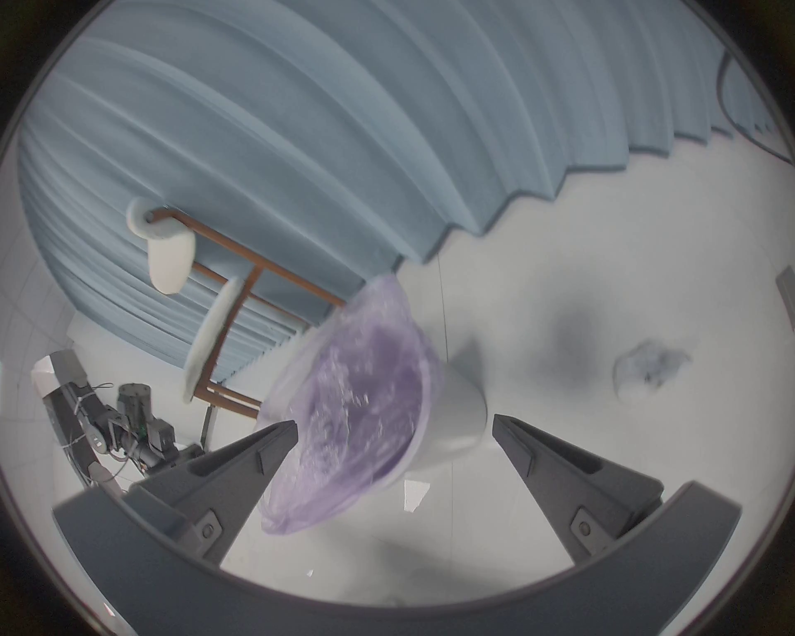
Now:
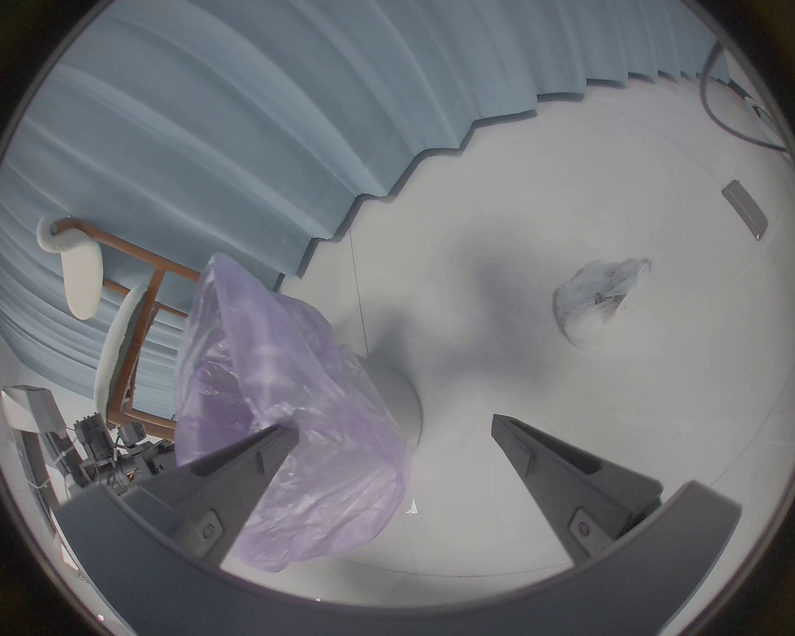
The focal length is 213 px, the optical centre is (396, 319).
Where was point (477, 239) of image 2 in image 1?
[560, 296]
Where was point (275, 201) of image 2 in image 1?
[376, 222]
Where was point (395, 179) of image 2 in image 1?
[489, 217]
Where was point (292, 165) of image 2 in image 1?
[396, 192]
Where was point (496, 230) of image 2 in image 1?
[578, 291]
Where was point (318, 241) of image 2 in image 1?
[405, 259]
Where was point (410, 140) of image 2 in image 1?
[507, 181]
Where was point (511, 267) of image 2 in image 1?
[585, 329]
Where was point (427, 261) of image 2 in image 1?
[513, 307]
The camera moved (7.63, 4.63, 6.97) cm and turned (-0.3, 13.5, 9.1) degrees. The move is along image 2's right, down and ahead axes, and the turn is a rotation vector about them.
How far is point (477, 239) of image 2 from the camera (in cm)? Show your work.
Same point in image 1: (560, 296)
Lens distortion: too large to triangulate
Depth by eye ≈ 32.6 cm
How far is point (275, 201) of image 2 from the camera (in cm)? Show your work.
Same point in image 1: (376, 222)
Lens distortion: too large to triangulate
Depth by eye ≈ 42.2 cm
